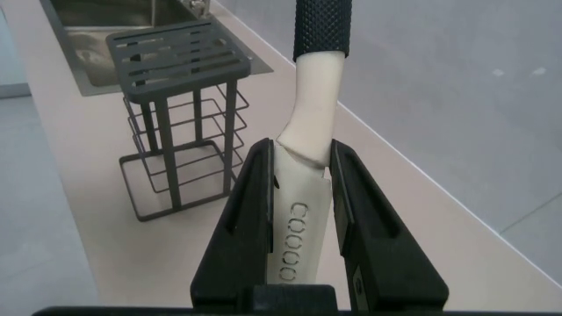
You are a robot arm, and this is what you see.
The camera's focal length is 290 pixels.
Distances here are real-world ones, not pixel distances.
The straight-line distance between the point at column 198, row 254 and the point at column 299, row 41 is 0.338 m.
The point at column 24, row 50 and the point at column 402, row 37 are 0.761 m apart.
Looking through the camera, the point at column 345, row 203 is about 0.093 m away.
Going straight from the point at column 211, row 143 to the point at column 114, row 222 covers 0.209 m.
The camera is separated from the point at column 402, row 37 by 0.533 m.
